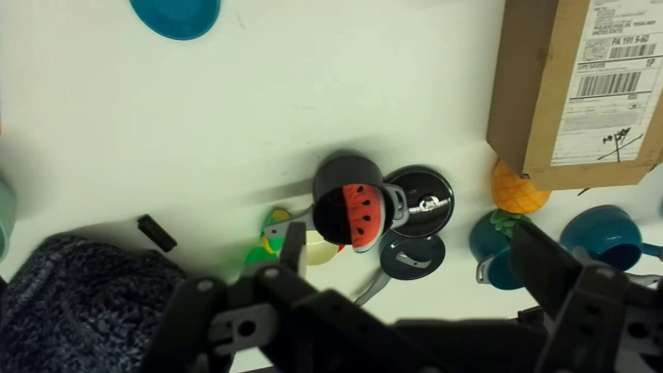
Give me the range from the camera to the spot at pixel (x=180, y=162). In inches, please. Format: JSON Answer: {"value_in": 21.1}
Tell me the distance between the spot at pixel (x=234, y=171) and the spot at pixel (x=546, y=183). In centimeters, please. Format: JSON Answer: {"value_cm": 42.0}
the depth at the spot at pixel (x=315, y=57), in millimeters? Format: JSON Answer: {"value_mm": 477}
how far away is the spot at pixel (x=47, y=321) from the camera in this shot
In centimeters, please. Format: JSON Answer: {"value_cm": 56.5}
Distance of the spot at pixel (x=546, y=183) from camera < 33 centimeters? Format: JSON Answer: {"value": false}
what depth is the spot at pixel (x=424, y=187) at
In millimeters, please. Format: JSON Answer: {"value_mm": 586}
